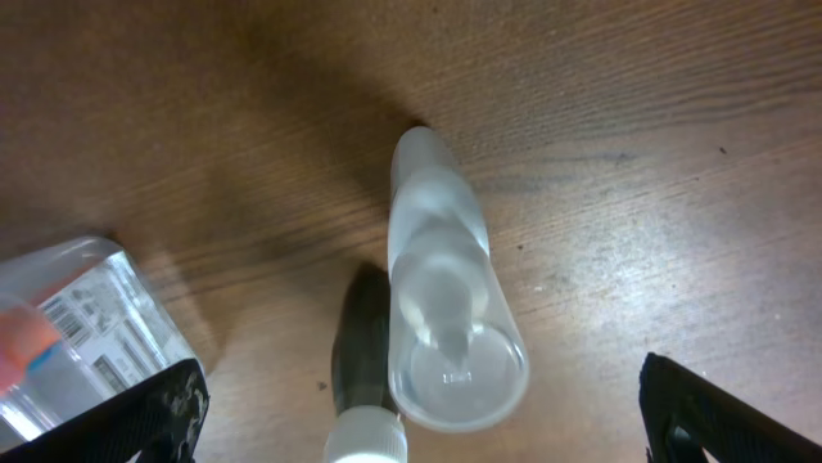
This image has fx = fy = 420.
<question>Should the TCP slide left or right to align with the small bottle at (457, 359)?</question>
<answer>Right.</answer>
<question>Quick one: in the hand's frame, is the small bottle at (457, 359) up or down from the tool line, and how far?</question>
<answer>Up by 0.010 m.</answer>
